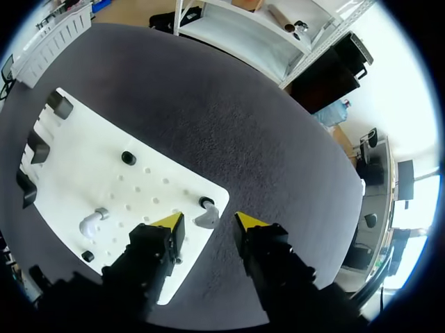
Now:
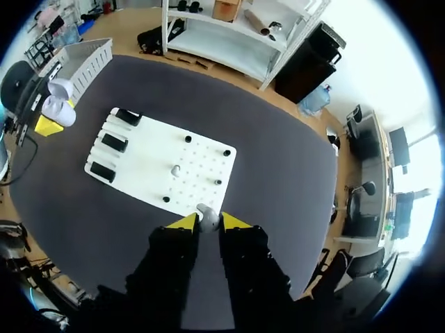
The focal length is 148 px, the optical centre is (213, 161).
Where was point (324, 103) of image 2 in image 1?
[340, 120]
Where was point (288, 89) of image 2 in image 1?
[304, 98]
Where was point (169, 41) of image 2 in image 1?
[181, 25]
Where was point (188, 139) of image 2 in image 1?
[128, 159]
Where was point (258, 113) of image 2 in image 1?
[281, 120]
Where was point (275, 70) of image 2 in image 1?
[295, 73]
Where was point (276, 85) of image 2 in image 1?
[292, 91]
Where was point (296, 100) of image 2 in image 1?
[311, 111]
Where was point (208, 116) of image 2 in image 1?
[183, 113]
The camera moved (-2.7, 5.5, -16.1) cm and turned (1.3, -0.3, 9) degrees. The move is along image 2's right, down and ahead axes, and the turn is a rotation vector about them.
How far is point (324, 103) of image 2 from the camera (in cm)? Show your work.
In image 1: (340, 120)
Lens distortion: too large to triangulate
Estimated depth ≈ 118.1 cm
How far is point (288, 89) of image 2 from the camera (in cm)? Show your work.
In image 1: (304, 98)
Lens distortion: too large to triangulate
Estimated depth ≈ 130.1 cm
